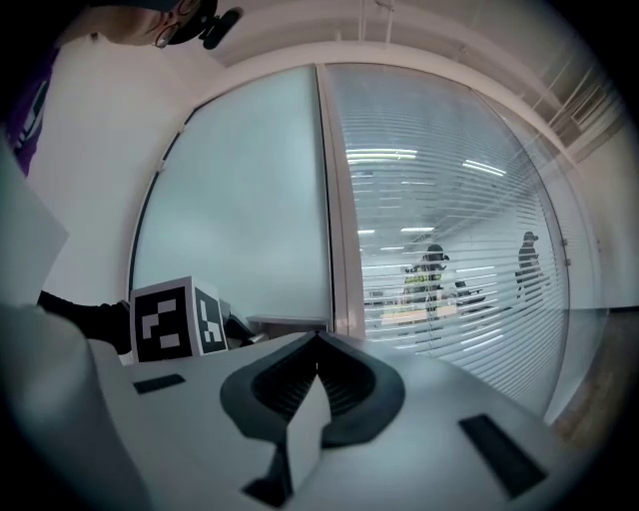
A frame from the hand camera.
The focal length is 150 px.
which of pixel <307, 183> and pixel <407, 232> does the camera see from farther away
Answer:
Pixel <307, 183>.
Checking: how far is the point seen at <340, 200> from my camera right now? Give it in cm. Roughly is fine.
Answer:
32 cm.
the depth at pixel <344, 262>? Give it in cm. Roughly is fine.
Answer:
29 cm.
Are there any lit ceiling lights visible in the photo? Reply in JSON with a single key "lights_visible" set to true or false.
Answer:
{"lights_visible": true}
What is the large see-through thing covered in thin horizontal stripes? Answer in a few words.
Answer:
A glass partition
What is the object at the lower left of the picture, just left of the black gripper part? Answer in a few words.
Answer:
A cube with black-and-white marker patterns
